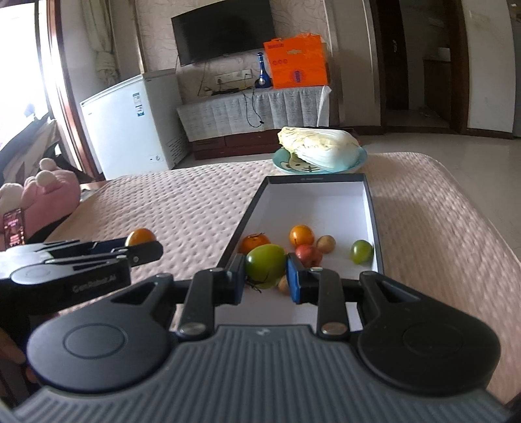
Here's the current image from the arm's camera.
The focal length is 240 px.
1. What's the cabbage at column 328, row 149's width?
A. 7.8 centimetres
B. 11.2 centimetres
A.
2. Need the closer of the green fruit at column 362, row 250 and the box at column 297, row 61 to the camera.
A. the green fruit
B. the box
A.
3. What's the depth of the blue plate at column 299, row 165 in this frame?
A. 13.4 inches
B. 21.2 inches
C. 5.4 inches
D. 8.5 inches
B.
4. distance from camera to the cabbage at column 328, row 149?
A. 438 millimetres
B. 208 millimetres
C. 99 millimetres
A.
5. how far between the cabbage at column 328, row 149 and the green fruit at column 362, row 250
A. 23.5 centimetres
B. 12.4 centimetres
A.
